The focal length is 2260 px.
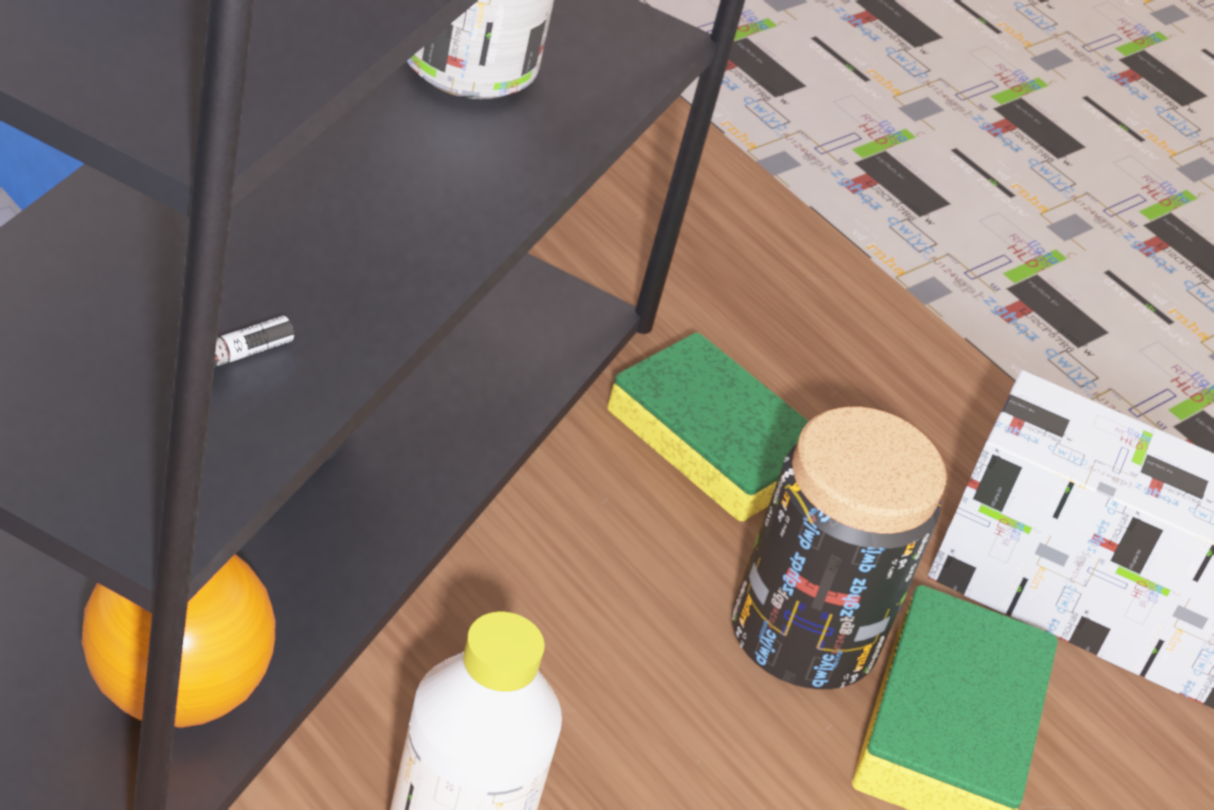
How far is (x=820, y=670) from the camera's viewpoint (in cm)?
106.8

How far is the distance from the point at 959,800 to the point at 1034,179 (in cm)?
196.1

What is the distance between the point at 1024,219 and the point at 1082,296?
14.6 centimetres

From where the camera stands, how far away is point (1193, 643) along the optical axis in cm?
110.9

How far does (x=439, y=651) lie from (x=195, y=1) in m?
0.404

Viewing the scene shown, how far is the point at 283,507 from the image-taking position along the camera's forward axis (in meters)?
1.087

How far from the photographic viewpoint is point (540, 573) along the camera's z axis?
3.626ft

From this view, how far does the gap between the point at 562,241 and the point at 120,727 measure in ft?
1.435

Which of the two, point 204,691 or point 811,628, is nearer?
point 204,691

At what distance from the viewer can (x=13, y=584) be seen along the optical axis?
3.348 feet

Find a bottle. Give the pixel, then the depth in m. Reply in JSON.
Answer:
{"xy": [482, 725], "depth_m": 0.886}

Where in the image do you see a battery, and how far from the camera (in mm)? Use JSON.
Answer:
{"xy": [253, 340], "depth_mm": 886}

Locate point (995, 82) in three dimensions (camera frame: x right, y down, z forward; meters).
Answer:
(0.523, -0.433, 3.039)

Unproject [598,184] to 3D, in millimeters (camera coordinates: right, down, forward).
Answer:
(-5, -131, 1341)

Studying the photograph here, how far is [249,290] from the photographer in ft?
3.019

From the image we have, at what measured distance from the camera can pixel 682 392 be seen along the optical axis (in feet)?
3.882

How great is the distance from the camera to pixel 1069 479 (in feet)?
3.550

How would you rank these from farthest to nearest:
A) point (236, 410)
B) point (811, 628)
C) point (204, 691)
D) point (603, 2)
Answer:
1. point (603, 2)
2. point (811, 628)
3. point (204, 691)
4. point (236, 410)

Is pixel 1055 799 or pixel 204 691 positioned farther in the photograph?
pixel 1055 799
